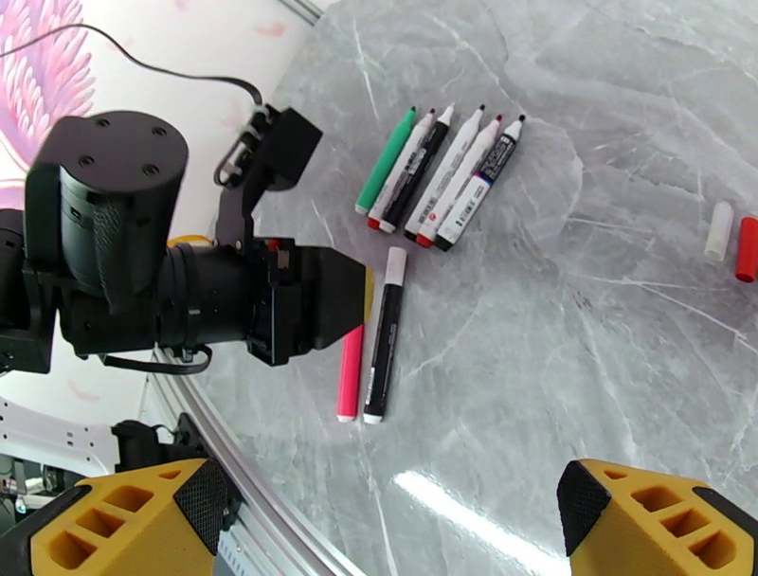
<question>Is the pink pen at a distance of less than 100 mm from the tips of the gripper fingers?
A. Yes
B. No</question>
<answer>B. No</answer>
